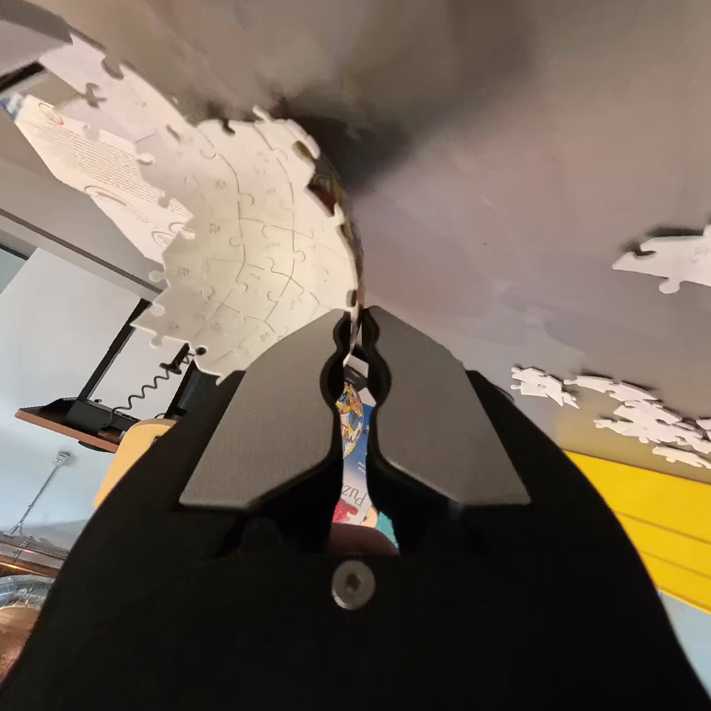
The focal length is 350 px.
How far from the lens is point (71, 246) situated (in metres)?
0.48

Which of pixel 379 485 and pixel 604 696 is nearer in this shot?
pixel 604 696

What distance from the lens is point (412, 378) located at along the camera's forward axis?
9.2 cm

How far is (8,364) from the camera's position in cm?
364.0

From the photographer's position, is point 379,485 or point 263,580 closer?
point 263,580

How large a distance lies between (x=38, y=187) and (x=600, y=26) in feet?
1.37

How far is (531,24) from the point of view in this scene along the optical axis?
0.07 metres

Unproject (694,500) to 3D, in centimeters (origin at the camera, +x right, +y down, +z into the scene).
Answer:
(30.4, 12.9, 32.1)

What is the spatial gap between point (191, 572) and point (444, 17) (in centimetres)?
12.2

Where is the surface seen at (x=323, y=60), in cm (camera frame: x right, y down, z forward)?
(-0.9, -8.7, 10.0)

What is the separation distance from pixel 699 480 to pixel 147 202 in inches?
20.10

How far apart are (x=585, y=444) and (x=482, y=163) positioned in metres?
0.36

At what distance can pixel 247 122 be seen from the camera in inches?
5.30

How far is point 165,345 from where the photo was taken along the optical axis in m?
3.68

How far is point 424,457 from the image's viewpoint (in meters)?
0.07

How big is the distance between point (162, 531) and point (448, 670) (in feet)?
0.15

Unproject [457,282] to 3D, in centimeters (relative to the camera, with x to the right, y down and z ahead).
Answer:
(5.3, -3.9, 18.1)

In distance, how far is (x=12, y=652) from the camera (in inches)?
117.06

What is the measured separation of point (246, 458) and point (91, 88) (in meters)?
0.12

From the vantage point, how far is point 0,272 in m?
3.85
